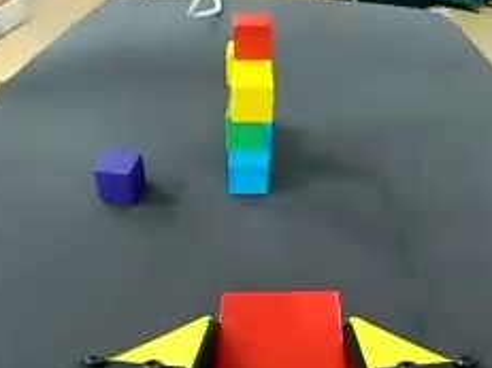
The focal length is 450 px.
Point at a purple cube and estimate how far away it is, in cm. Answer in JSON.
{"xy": [120, 175], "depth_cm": 31.7}
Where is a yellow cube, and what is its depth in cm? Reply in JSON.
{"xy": [252, 75], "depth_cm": 32.9}
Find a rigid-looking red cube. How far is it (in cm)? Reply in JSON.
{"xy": [280, 341], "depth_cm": 10.1}
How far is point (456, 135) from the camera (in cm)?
45.2
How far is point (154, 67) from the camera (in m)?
0.54
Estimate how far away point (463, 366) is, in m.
0.08
